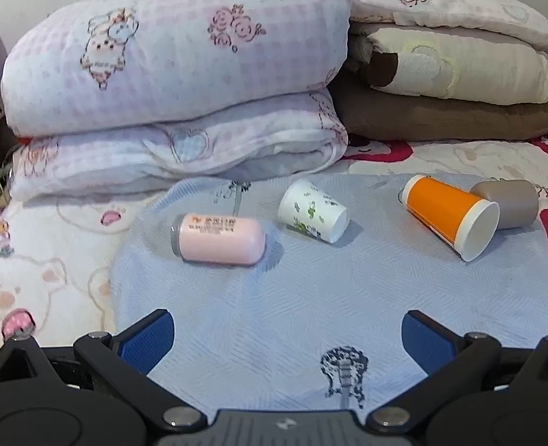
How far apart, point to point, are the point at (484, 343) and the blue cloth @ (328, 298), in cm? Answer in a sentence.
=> From the point at (484, 343) to the blue cloth @ (328, 298) it is 34.5 cm.
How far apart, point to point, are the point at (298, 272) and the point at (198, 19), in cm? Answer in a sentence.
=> From the point at (298, 272) to the point at (198, 19) it is 40.7 cm.
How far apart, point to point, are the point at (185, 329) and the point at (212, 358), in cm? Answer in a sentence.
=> From the point at (185, 329) to the point at (212, 358) it is 5.2 cm.
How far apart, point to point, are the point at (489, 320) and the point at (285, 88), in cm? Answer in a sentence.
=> From the point at (489, 320) to the point at (285, 88) it is 47.3 cm.
